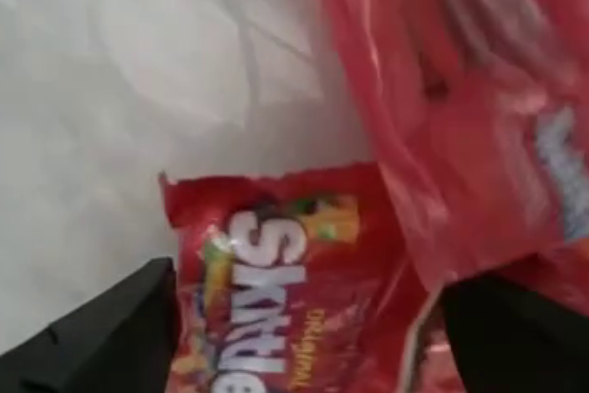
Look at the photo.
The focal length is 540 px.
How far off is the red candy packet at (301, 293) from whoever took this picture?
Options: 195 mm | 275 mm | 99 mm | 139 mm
99 mm
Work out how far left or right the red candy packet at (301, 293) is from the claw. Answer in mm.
5 mm to the left
